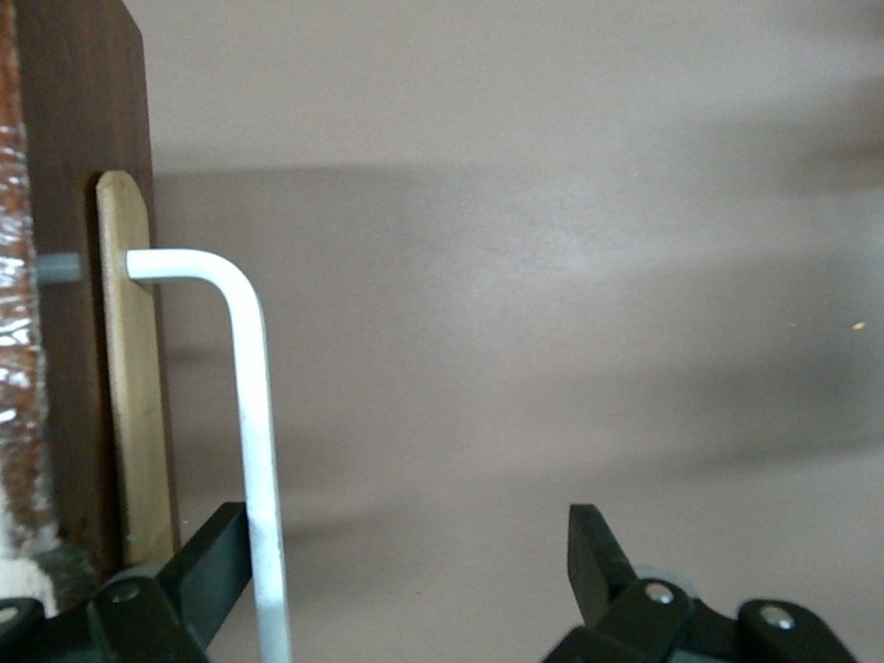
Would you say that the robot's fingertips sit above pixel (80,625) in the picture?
yes
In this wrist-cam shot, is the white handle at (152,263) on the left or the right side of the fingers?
left
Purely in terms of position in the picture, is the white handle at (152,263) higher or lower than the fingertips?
higher
